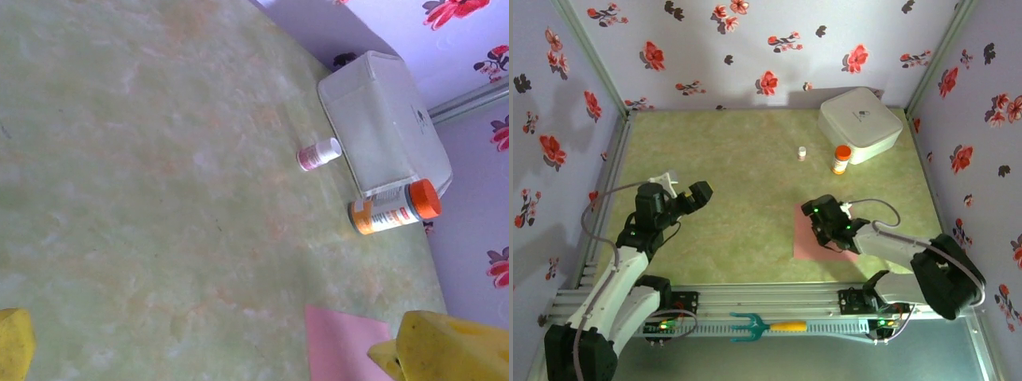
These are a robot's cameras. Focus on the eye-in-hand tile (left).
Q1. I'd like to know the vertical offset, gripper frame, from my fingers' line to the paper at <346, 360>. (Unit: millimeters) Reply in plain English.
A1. To line the gripper up with the paper at <346, 360> in its own frame, it must move 301 millimeters down.

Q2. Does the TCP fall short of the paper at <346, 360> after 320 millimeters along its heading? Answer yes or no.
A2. no

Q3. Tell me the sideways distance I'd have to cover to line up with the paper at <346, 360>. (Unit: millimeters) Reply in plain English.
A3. Relative to the jaws, the side-to-side position of the paper at <346, 360> is 151 millimeters to the right.

